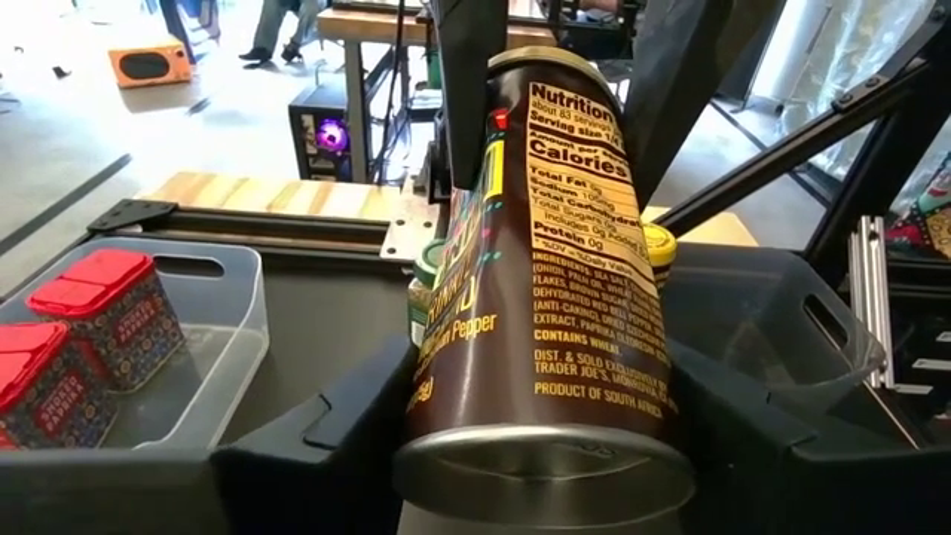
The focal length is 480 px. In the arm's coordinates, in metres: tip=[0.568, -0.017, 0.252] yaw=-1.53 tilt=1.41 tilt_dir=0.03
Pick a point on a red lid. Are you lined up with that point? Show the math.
Red lid: pixel (78, 294)
Where the gripper would land if lowered vertically: (524, 355)
Gap right in the picture ≈ -0.262 m
Gap up in the picture ≈ 0.172 m
Picture right, in the arm's axes = (cos(yaw), sin(yaw)) = (cos(-1.53), sin(-1.53)) = (0.041, -0.999)
Picture up, in the arm's axes = (-sin(yaw), cos(yaw)) = (0.999, 0.041)
Move = gap right · picture right + gap up · picture up = -0.262 · (0.041, -0.999) + 0.172 · (0.999, 0.041) = (0.161, 0.269) m
Goal = tip + move = (0.568, -0.017) + (0.161, 0.269) = (0.729, 0.252) m
Distance to move = √(0.161² + 0.269²) = 0.313 m
Lined up (within 0.02 m)? 0.313 ≥ 0.02, so no
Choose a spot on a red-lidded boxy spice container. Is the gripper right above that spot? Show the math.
Red-lidded boxy spice container: pixel (57, 403)
Where the gripper would land if lowered vertically: (524, 355)
Gap right in the picture ≈ -0.249 m
Gap up in the picture ≈ 0.119 m (measured in the arm's xy plane; from this camera angle, the point appears below the landing spot)
Picture right, in the arm's axes = (cos(yaw), sin(yaw)) = (cos(-1.53), sin(-1.53)) = (0.041, -0.999)
Picture up, in the arm's axes = (-sin(yaw), cos(yaw)) = (0.999, 0.041)
Move = gap right · picture right + gap up · picture up = -0.249 · (0.041, -0.999) + 0.119 · (0.999, 0.041) = (0.109, 0.254) m
Goal = tip + move = (0.568, -0.017) + (0.109, 0.254) = (0.677, 0.237) m
Distance to move = √(0.109² + 0.254²) = 0.276 m
Lined up (within 0.02 m)? 0.276 ≥ 0.02, so no
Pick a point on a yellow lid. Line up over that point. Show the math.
Yellow lid: pixel (661, 242)
Where the gripper would land if lowered vertically: (524, 355)
Gap right in the picture ≈ 0.129 m
Gap up in the picture ≈ 0.233 m
Picture right, in the arm's axes = (cos(yaw), sin(yaw)) = (cos(-1.53), sin(-1.53)) = (0.041, -0.999)
Picture up, in the arm's axes = (-sin(yaw), cos(yaw)) = (0.999, 0.041)
Move = gap right · picture right + gap up · picture up = 0.129 · (0.041, -0.999) + 0.233 · (0.999, 0.041) = (0.238, -0.119) m
Goal = tip + move = (0.568, -0.017) + (0.238, -0.119) = (0.806, -0.136) m
Distance to move = √(0.238² + (-0.119)²) = 0.266 m
Lined up before the move (within 0.02 m)? 0.266 ≥ 0.02, so no
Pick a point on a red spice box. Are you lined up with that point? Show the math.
Red spice box: pixel (107, 297)
Where the gripper would land if lowered vertically: (524, 355)
Gap right in the picture ≈ -0.248 m
Gap up in the picture ≈ 0.177 m
Picture right, in the arm's axes = (cos(yaw), sin(yaw)) = (cos(-1.53), sin(-1.53)) = (0.041, -0.999)
Picture up, in the arm's axes = (-sin(yaw), cos(yaw)) = (0.999, 0.041)
Move = gap right · picture right + gap up · picture up = -0.248 · (0.041, -0.999) + 0.177 · (0.999, 0.041) = (0.167, 0.255) m
Goal = tip + move = (0.568, -0.017) + (0.167, 0.255) = (0.735, 0.238) m
Distance to move = √(0.167² + 0.255²) = 0.305 m
Lined up (within 0.02 m)? 0.305 ≥ 0.02, so no
